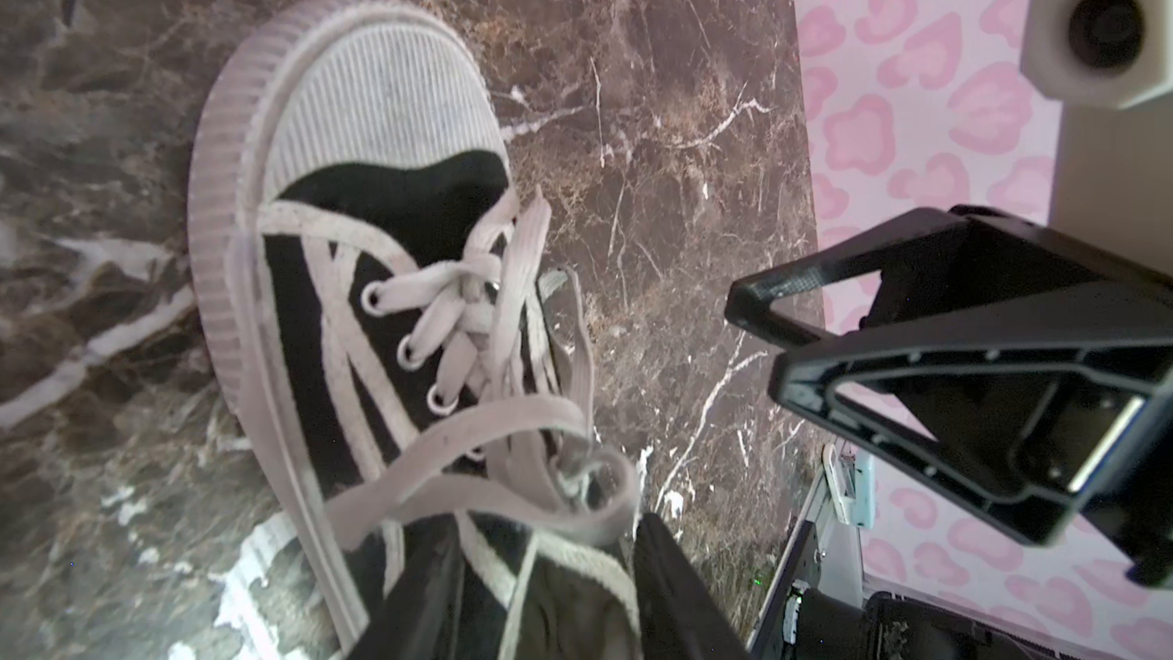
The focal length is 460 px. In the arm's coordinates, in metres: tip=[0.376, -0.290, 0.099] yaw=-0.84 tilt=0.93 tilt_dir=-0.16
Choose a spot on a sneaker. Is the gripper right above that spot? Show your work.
Sneaker: at (406, 391)
Going straight down, the gripper lands at: (476, 512)
Offset right in the image ≈ -0.006 m
Offset up in the image ≈ 0.024 m
Image right, in the arm's axes = (cos(yaw), sin(yaw)) = (cos(-0.84), sin(-0.84)) = (0.667, -0.745)
Image up, in the arm's axes = (-sin(yaw), cos(yaw)) = (0.745, 0.667)
Move = offset right × image right + offset up × image up = -0.006 × (0.667, -0.745) + 0.024 × (0.745, 0.667) = (0.014, 0.020) m
New position = tip + move = (0.376, -0.290) + (0.014, 0.020) = (0.390, -0.270) m
Distance to move = √(0.014² + 0.020²) = 0.024 m
Lined up (within 0.02 m)? 0.024 ≥ 0.02, so no
